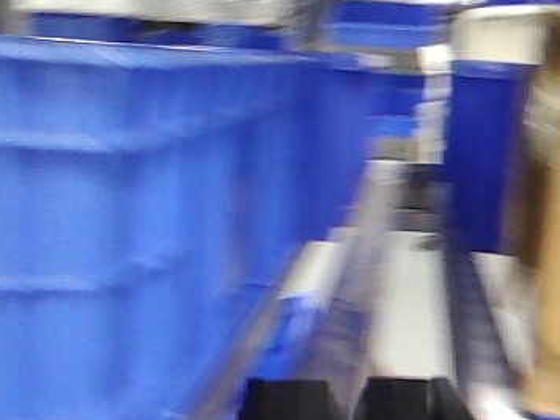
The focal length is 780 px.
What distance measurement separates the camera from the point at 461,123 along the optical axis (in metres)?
0.724

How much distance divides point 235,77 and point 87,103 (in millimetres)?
144

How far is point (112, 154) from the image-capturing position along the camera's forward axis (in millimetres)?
275

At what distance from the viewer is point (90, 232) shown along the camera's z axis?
276mm

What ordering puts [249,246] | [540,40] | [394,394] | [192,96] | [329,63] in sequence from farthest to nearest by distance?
[329,63]
[249,246]
[540,40]
[192,96]
[394,394]

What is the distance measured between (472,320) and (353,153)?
285 mm

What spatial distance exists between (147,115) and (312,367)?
15.8 cm

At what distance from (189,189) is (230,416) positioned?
11.7 cm

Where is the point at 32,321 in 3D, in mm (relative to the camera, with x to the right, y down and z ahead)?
(-87, 39, 282)

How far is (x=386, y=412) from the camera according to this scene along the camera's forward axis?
0.328 ft

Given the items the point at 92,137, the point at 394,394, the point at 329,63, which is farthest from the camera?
the point at 329,63

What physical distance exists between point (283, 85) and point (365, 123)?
25.4 centimetres

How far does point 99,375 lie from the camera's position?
0.963ft

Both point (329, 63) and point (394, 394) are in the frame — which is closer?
point (394, 394)

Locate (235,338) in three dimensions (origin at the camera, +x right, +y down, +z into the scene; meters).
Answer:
(-0.027, 0.078, 0.470)

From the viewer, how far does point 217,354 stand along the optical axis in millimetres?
435

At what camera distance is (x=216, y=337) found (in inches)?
16.91

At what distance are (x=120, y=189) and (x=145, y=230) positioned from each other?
30 mm

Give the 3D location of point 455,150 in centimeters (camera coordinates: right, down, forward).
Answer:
(16.8, -5.8, 73.5)

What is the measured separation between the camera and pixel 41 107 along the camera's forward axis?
0.846ft

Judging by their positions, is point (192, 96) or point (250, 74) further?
point (250, 74)

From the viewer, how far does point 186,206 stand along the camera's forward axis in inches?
13.75

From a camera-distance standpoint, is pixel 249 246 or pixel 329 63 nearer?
pixel 249 246
